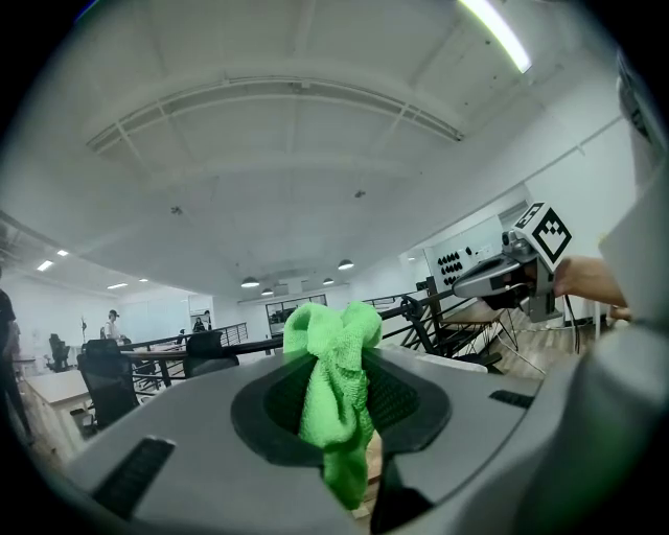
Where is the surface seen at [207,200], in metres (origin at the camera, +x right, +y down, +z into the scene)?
(-2.638, -1.397, 2.554)

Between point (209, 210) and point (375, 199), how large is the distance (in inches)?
157.45

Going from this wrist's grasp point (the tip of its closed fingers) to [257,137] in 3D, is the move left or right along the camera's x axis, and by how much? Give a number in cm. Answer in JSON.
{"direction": "left", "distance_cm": 118.6}

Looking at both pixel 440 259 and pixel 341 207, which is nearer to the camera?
pixel 341 207

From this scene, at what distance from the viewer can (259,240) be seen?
455.5cm

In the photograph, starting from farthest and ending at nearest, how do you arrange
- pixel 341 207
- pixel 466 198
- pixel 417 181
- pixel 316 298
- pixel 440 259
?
pixel 316 298
pixel 440 259
pixel 341 207
pixel 417 181
pixel 466 198

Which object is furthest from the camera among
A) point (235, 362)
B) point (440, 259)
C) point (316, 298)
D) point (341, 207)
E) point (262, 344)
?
point (316, 298)

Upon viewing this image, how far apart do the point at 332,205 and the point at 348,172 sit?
1.02 metres

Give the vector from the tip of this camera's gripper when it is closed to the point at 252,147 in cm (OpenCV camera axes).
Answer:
(-132.7, -195.2, 184.3)

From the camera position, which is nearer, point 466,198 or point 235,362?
point 235,362

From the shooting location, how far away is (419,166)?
9.772 ft

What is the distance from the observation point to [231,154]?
1920mm

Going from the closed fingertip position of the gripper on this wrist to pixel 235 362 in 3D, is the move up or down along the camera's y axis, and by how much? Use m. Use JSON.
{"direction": "down", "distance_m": 0.565}

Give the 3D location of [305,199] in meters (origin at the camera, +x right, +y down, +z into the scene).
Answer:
(-0.703, -1.594, 3.425)

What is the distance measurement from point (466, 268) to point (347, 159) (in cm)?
458.0

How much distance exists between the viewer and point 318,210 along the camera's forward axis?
3911 mm

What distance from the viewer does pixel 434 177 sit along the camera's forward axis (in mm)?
2796

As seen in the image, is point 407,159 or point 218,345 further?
point 407,159

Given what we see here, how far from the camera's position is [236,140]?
1.74 m

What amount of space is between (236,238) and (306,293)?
15.022 ft

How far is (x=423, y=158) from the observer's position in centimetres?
272.3

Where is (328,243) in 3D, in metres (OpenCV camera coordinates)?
(-0.274, -0.877, 5.666)

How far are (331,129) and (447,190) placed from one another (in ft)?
8.21

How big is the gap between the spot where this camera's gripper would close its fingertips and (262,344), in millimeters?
1307

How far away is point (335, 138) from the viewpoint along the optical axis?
7.041 ft

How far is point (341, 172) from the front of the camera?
2901 millimetres

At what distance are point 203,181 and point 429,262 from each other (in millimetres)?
6572
